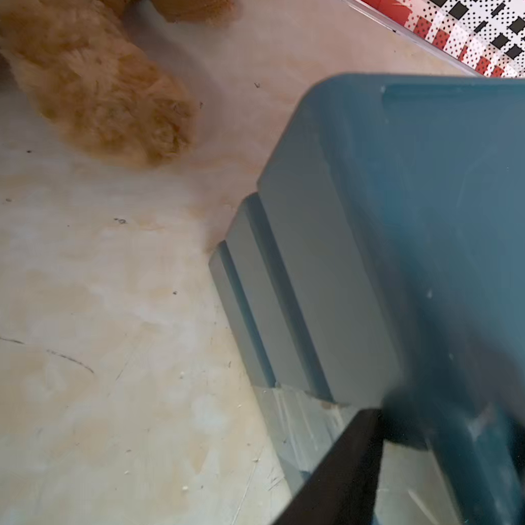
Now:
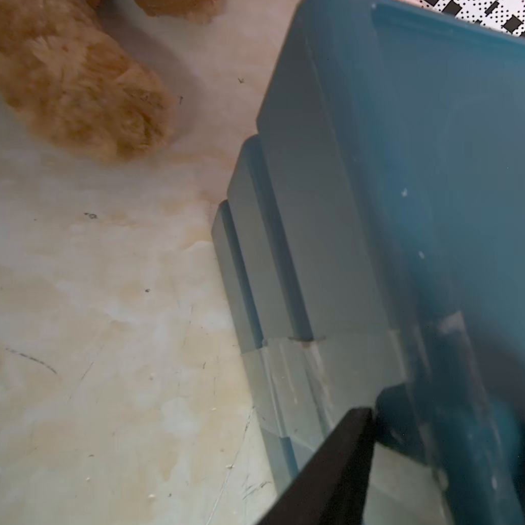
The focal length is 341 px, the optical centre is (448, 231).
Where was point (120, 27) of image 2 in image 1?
[142, 33]
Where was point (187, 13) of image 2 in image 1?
[205, 20]
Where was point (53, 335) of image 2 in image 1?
[90, 336]
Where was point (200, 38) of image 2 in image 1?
[217, 44]
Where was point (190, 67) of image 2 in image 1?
[208, 73]
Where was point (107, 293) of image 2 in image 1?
[138, 296]
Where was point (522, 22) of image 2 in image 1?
out of view
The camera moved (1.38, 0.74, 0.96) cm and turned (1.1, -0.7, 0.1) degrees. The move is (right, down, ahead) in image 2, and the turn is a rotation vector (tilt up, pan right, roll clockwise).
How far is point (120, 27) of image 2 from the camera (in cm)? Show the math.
Same point in image 1: (142, 33)
Lens distortion: small, but non-square pixels can throw off triangulation
Estimated depth ≈ 24.3 cm
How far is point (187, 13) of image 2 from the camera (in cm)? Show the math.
Same point in image 1: (205, 20)
Lens distortion: small, but non-square pixels can throw off triangulation
Estimated depth ≈ 26.4 cm
